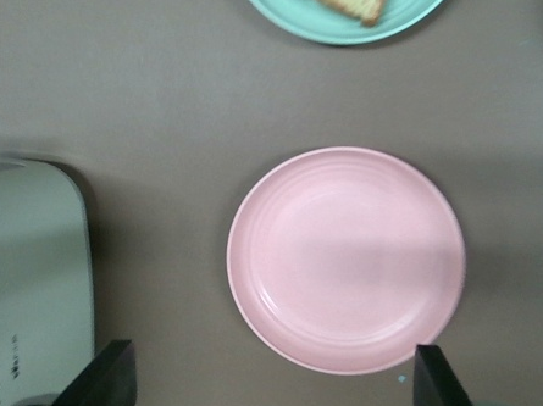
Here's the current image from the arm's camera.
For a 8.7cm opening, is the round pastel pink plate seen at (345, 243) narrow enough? No
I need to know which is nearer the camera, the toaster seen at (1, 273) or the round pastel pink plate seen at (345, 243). The toaster
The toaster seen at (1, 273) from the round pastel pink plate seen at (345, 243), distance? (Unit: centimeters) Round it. Around 26cm
